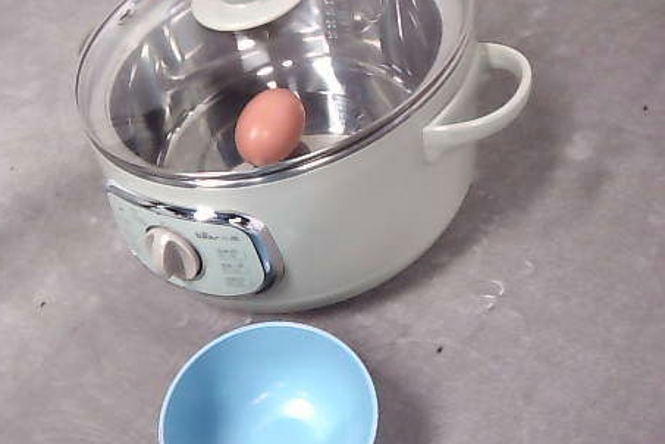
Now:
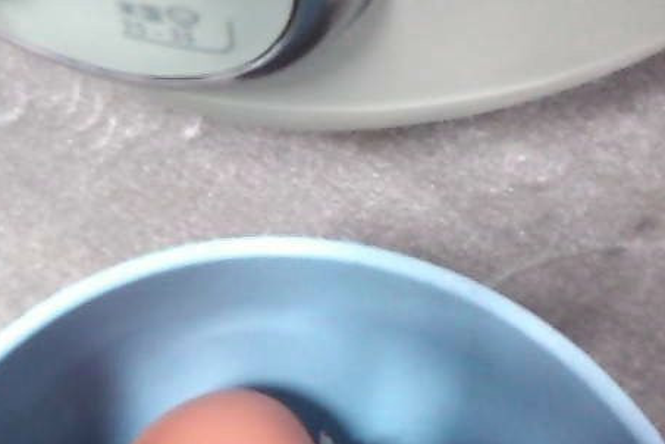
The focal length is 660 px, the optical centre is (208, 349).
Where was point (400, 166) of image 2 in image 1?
[320, 324]
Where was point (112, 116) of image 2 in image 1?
[219, 319]
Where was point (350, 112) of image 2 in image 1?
[292, 303]
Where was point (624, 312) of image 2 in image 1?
[398, 359]
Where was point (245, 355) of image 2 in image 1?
[266, 373]
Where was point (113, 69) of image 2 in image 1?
[223, 296]
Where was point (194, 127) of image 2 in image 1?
[248, 319]
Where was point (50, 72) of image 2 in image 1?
[197, 308]
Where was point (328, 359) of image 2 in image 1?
[291, 370]
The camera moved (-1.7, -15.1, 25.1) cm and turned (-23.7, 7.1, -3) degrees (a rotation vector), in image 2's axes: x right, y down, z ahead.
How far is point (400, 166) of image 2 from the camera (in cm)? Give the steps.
In image 1: (320, 324)
Lens distortion: small
With the camera's turn undone = (320, 324) rotated by (23.7, -7.1, 3) degrees = (252, 36)
Parallax in x = 252 - 400 = -148 px
Pixels from centre = 252 - 208 = 44 px
Depth = (focal length × move right - pixels from centre × move ahead) / parallax = (660 × (-1.7) - 44 × 25.1) / (-148) = (-1122 - 1104.4) / (-148) = -2226.4 / (-148) = 15.0 cm
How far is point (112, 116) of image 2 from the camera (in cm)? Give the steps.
In image 1: (219, 319)
Lens distortion: small
With the camera's turn undone = (219, 319) rotated by (23.7, -7.1, 3) degrees = (142, 20)
Parallax in y = 20 - 116 = -96 px
Pixels from centre = 20 - 349 = -329 px
Depth = (focal length × move down - pixels from centre × move ahead) / parallax = (660 × (-15.1) - (-329) × 25.1) / (-96) = (-9966 - (-8257.9)) / (-96) = -1708.1 / (-96) = 17.8 cm
